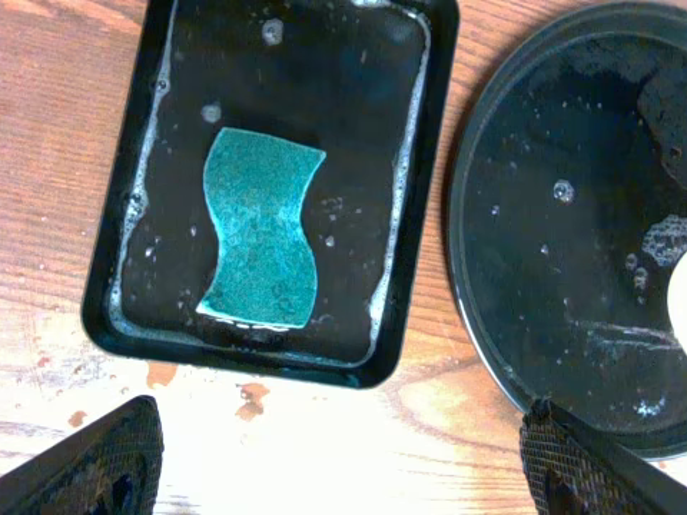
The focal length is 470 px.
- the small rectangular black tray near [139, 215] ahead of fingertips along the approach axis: 7.8 in
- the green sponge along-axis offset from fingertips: 8.2 in
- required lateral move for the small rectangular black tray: left
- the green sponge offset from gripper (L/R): left by 2.0 in
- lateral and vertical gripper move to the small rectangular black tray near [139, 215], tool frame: left by 5.0 in, down by 1.2 in
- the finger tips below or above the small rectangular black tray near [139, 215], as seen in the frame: below
